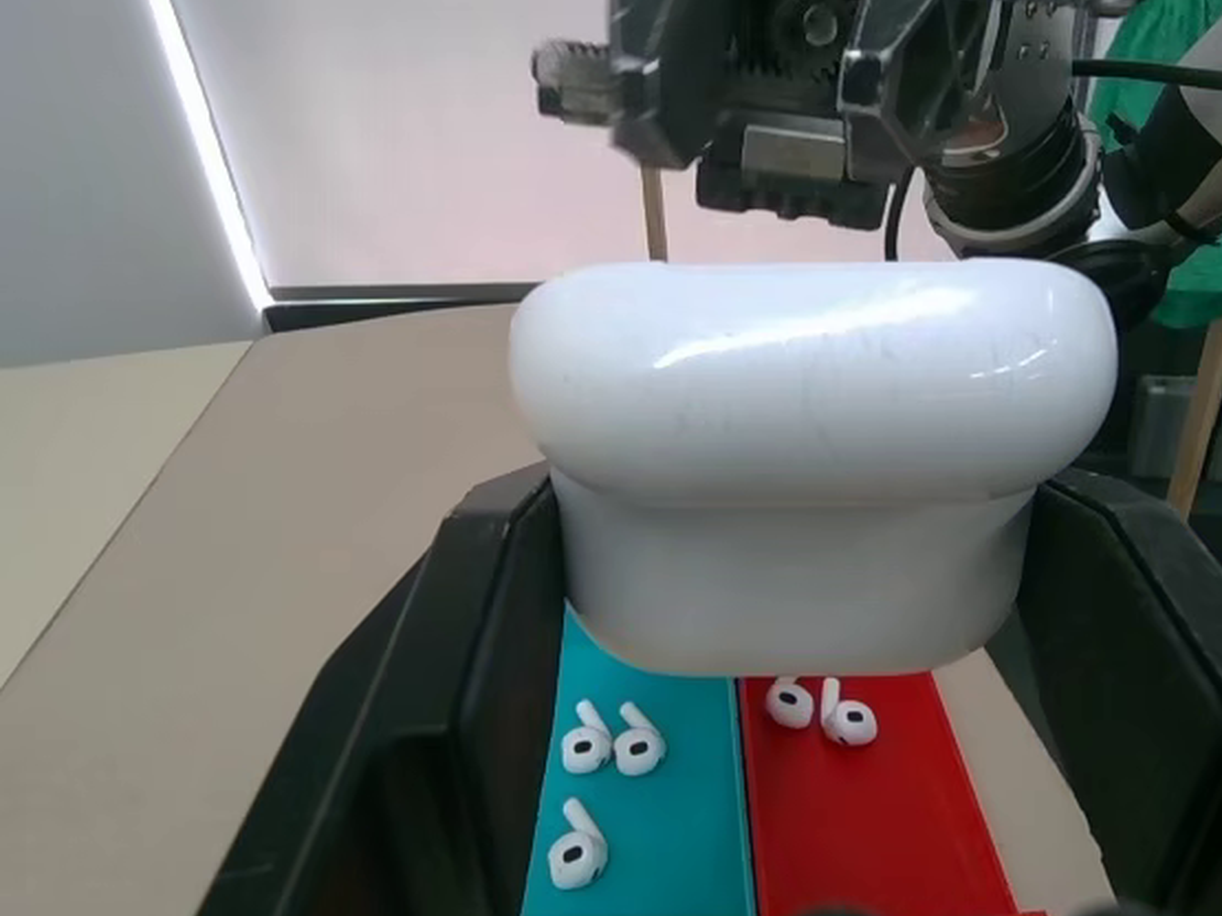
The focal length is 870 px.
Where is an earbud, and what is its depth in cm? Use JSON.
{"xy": [580, 855], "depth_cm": 25.7}
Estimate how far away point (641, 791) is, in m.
0.28
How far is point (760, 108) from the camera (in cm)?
15.1
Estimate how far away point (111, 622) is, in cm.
38.3
